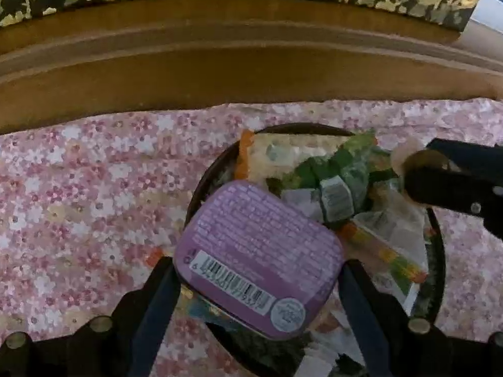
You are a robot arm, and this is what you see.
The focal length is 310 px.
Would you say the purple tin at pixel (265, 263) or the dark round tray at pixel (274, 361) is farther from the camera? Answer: dark round tray
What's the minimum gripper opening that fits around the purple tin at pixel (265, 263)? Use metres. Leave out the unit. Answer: 0.057
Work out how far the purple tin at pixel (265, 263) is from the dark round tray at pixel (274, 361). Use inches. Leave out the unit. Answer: 3.1
